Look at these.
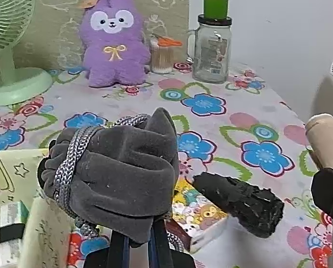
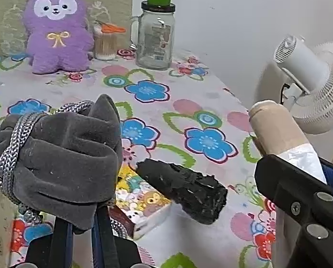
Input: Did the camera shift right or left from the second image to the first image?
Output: Left
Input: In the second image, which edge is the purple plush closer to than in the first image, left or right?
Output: Left
